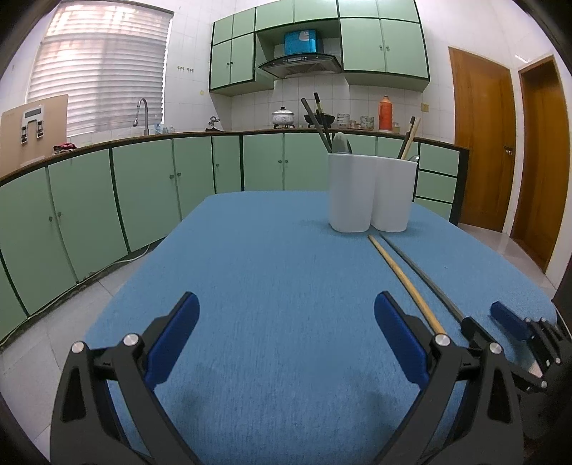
**What's the distance to the black range hood at (301, 65) from the camera position?**
1.68 m.

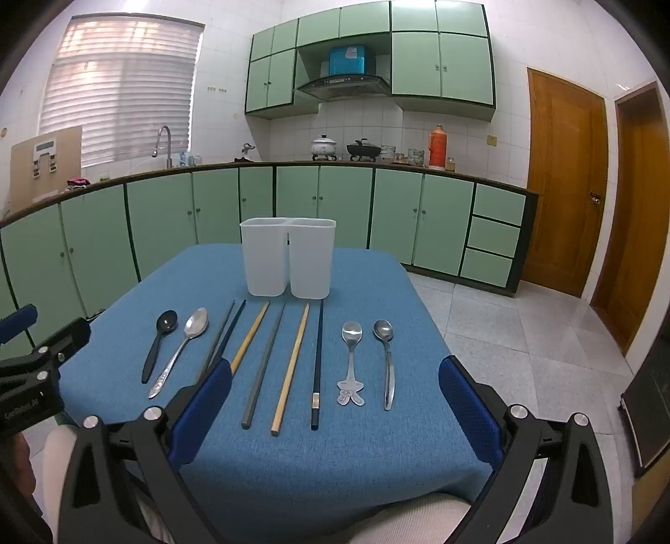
**What's the distance to the blue counter at (377, 452) from the camera position?**
0.19 m.

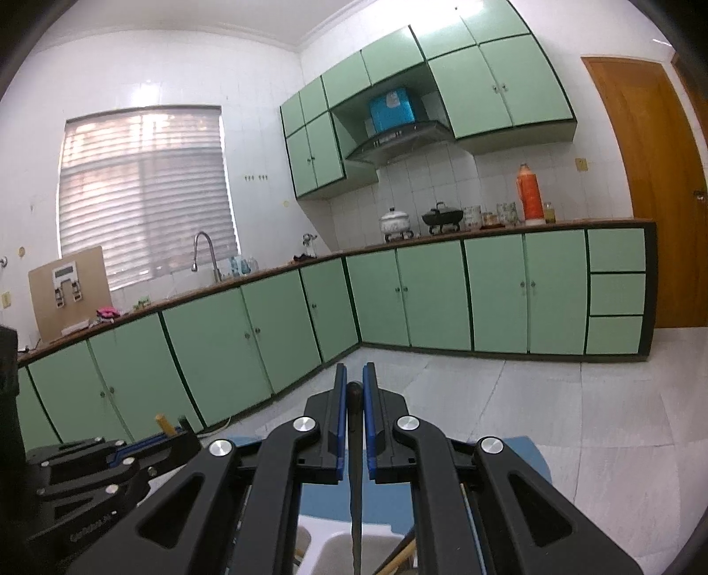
**What's the distance to point (348, 120) from the camera position?**
1.99 m.

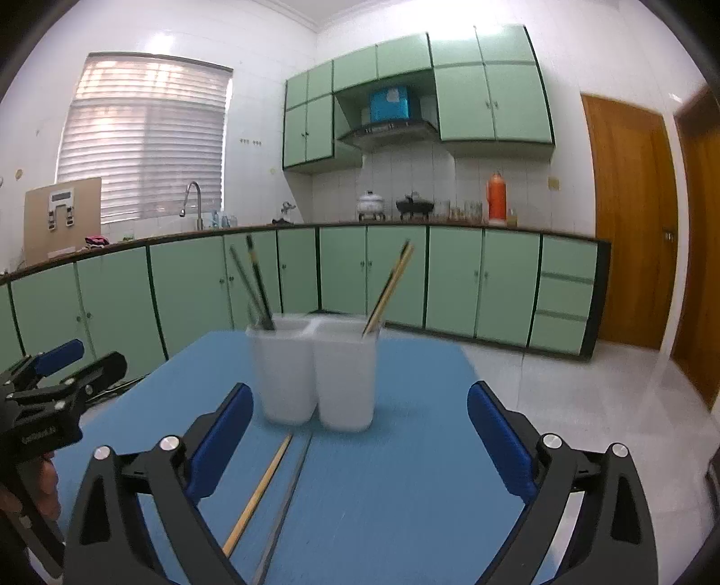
**What's the distance to the grey metal chopstick at (288, 500) from the camera position?**
0.20 m.

